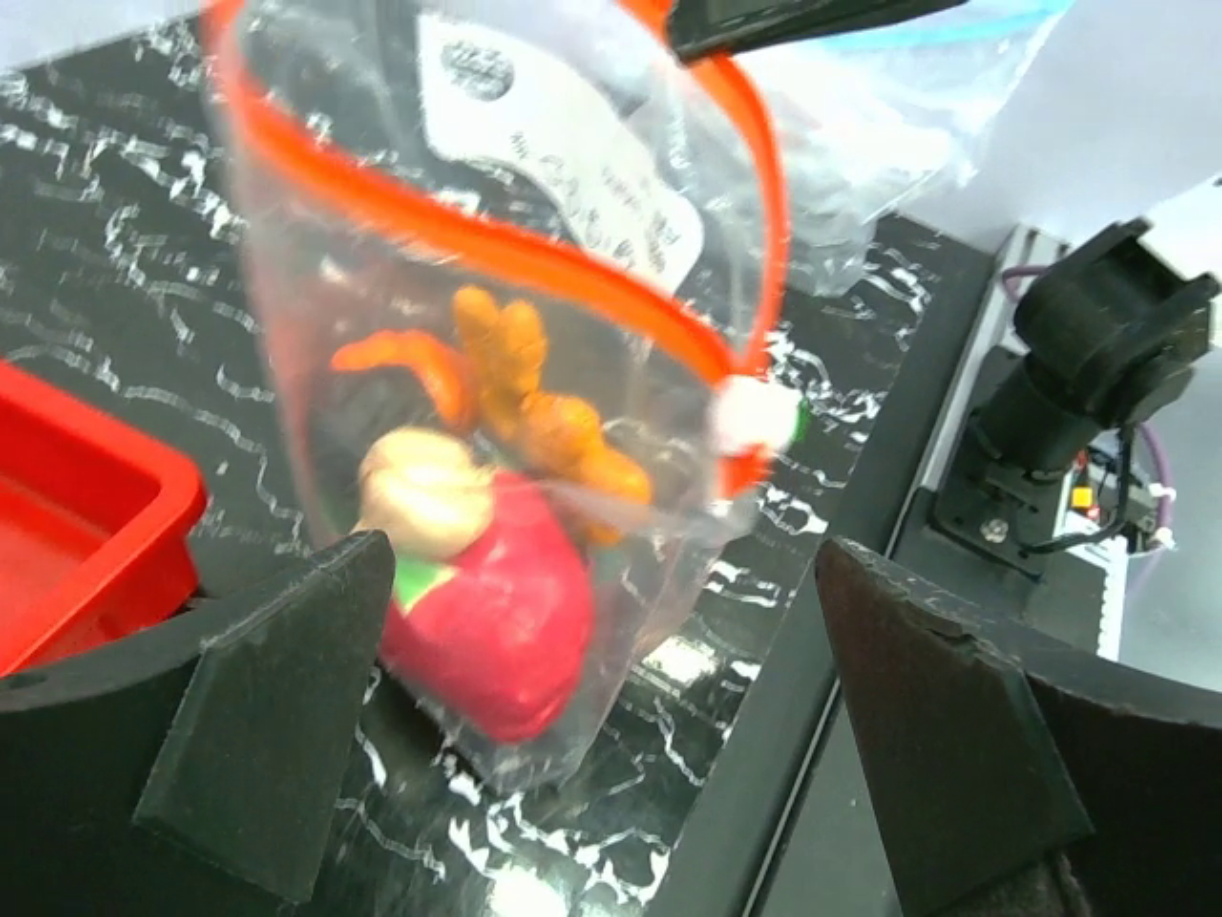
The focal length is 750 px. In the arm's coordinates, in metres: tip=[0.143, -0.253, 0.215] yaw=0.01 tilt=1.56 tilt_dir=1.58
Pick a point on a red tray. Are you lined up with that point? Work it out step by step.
Red tray: at (100, 501)
Where the gripper would land if lowered vertically: (526, 829)
Error right in the image ≈ -0.202 m
Error up in the image ≈ 0.118 m
Image right, in the arm's axes = (cos(yaw), sin(yaw)) = (cos(0.01), sin(0.01)) = (1.000, 0.010)
Image up, in the arm's axes = (-sin(yaw), cos(yaw)) = (-0.010, 1.000)
Move = error right * image right + error up * image up = -0.202 * (1.000, 0.010) + 0.118 * (-0.010, 1.000) = (-0.203, 0.116) m
New position = tip + move = (0.143, -0.253) + (-0.203, 0.116) = (-0.060, -0.137) m
Length of the move = sqrt((-0.203)^2 + 0.116^2) = 0.234 m
Lined up (within 0.02 m)? 0.234 >= 0.02, so no
